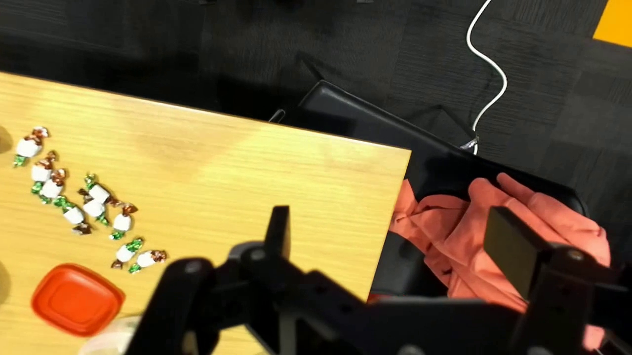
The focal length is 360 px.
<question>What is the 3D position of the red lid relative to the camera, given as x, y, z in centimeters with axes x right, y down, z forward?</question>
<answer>[-36.3, 18.2, 54.5]</answer>
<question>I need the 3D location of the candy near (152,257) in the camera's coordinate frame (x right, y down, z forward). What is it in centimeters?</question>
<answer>[-24.4, 11.4, 53.0]</answer>
